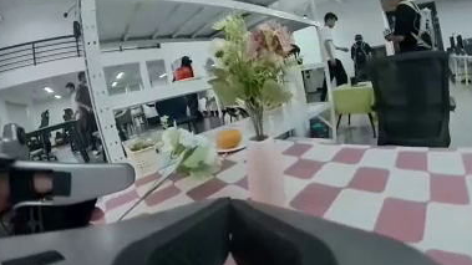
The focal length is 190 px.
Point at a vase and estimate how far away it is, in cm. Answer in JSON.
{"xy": [264, 171], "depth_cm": 26.3}
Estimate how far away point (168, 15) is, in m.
0.97
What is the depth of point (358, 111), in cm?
214.5
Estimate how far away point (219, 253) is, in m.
0.09
